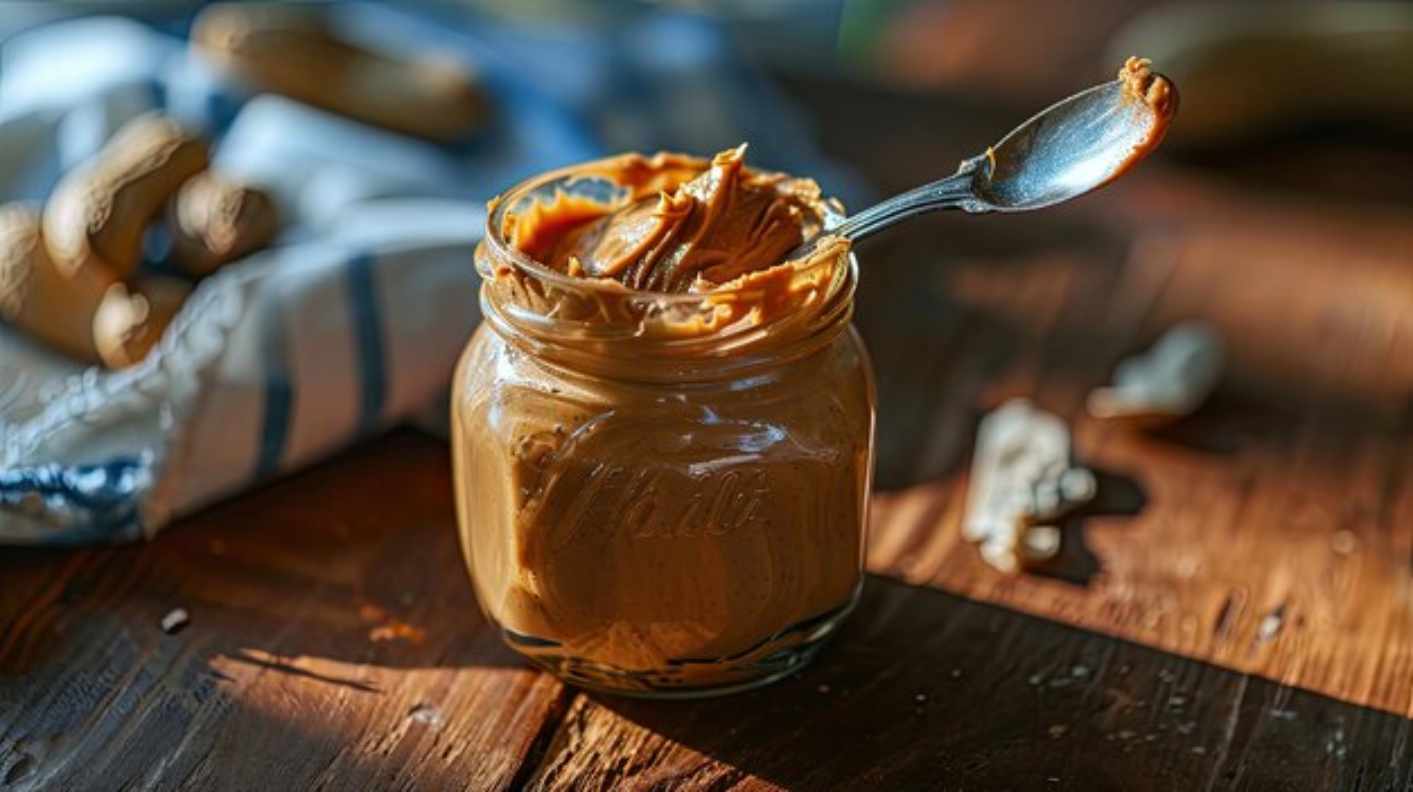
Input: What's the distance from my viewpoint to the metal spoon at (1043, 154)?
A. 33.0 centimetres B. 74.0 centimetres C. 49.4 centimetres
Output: C. 49.4 centimetres
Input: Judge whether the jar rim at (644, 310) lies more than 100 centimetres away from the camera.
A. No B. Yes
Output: A. No
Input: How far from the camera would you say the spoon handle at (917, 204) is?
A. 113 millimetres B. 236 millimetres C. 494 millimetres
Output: C. 494 millimetres
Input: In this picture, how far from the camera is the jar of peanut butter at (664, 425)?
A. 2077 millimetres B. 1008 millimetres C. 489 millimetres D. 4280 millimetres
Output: C. 489 millimetres
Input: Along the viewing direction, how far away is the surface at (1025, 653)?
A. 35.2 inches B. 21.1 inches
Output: B. 21.1 inches
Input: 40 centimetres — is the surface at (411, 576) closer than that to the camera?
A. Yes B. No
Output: B. No
